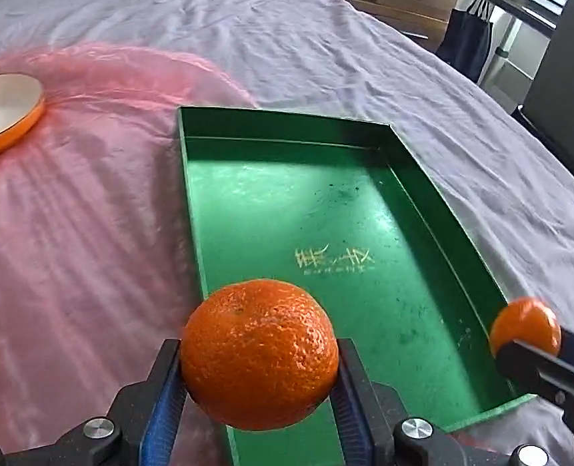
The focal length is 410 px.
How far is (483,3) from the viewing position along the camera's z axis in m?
1.40

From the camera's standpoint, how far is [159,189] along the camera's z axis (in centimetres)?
29.5

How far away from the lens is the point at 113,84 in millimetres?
379

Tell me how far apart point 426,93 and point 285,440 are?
54.1 centimetres

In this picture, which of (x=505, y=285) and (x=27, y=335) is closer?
(x=27, y=335)

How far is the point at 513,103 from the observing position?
5.421 ft

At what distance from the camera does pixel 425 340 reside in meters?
0.27

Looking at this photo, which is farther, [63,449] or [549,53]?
[549,53]

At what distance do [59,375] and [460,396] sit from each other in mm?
251

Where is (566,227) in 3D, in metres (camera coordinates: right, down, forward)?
(0.340, -0.009, 0.413)

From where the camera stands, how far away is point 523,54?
1553mm

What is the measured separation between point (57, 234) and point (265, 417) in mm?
218

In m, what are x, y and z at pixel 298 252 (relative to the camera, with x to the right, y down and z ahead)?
(0.008, 0.014, 0.299)

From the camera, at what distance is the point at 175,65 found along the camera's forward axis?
1.284ft

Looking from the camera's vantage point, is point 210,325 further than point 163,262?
No

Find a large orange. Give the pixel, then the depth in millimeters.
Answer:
(259, 353), 93 millimeters

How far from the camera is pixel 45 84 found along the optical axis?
371mm

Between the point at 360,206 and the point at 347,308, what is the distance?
11.1cm
